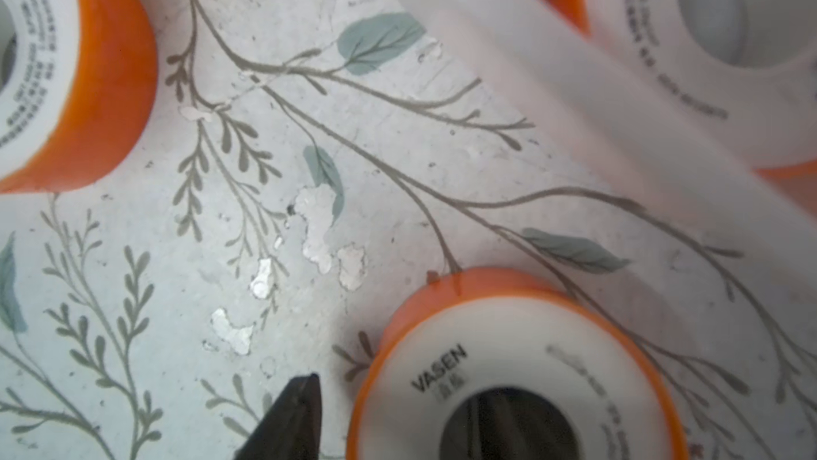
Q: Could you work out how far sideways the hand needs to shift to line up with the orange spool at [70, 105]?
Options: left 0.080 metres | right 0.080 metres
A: left 0.080 metres
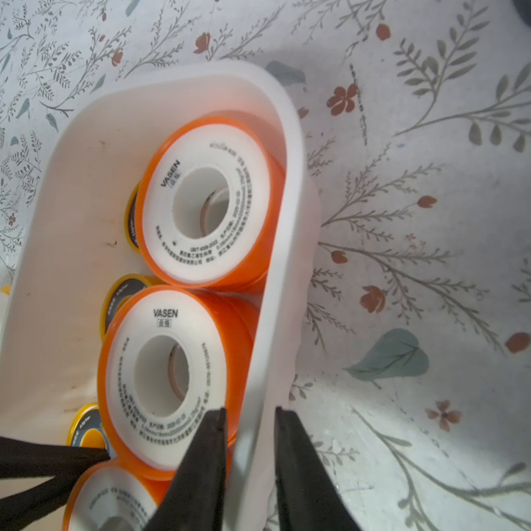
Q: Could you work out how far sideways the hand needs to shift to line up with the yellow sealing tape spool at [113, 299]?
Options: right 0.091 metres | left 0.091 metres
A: left 0.091 metres
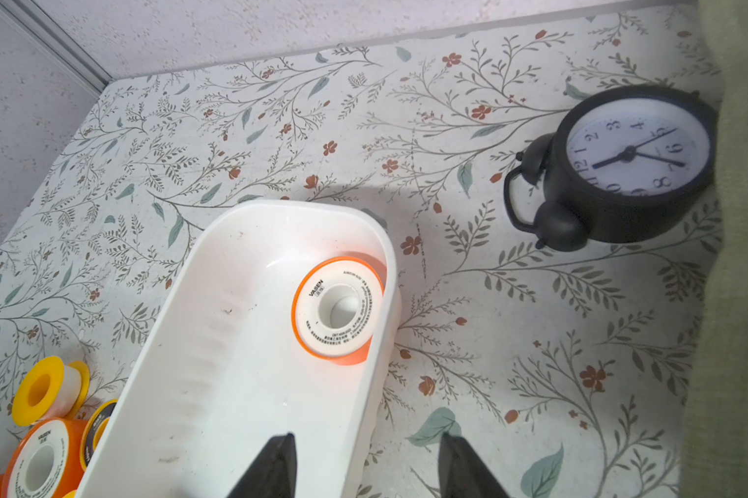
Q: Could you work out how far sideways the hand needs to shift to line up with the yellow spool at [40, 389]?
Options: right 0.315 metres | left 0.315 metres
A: left 0.315 metres
